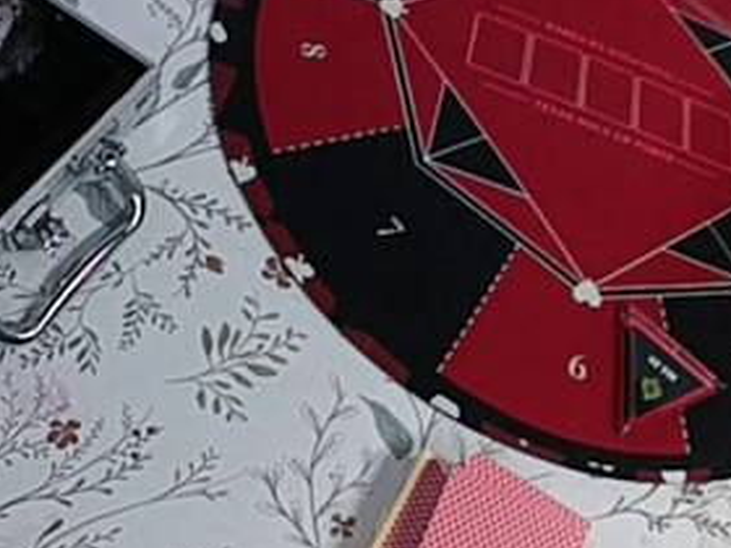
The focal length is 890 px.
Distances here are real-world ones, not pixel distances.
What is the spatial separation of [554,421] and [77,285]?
235mm

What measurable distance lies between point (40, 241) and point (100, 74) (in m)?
0.09

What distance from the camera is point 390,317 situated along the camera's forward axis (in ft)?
1.40

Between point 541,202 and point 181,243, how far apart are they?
0.20m

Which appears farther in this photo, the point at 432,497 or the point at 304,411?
the point at 304,411

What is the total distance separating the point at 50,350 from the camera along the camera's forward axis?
0.38m

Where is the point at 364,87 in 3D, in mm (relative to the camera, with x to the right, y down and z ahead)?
(0, -102, 483)

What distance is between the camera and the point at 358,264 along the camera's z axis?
0.43m

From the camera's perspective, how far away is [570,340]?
0.45 meters

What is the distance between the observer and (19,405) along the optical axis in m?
0.36

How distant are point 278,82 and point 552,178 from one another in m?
0.16

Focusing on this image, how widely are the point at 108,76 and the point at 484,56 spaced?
8.74 inches

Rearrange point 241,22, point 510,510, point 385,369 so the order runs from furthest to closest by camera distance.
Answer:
point 241,22 → point 385,369 → point 510,510

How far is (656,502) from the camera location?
1.379ft

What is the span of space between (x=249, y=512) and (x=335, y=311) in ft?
0.34

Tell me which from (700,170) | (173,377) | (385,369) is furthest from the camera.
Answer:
(700,170)

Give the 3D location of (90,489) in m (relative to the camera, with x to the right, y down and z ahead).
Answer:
(-0.116, 0.092, 0.358)

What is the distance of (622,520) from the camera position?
1.353 feet

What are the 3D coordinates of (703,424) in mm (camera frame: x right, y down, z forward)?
(179, 79, 444)

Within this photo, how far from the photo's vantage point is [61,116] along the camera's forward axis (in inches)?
16.37

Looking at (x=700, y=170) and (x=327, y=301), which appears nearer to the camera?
(x=327, y=301)

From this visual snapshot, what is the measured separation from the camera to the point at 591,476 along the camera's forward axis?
417 mm

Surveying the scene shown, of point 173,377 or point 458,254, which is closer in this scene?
point 173,377
